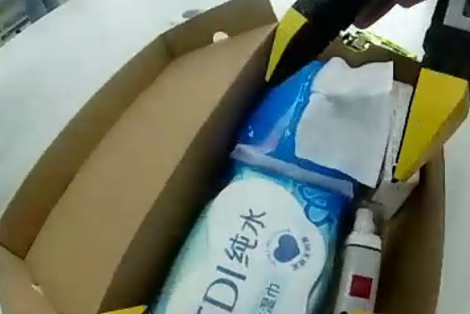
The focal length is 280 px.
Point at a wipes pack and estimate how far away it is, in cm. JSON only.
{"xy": [237, 305], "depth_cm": 14.0}
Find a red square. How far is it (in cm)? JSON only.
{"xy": [362, 284], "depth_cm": 17.0}
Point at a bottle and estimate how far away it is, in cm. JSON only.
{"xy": [362, 251], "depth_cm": 18.2}
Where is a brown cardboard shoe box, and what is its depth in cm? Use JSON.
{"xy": [88, 239], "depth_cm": 15.3}
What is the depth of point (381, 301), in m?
0.165
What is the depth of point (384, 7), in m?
0.132
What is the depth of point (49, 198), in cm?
21.4
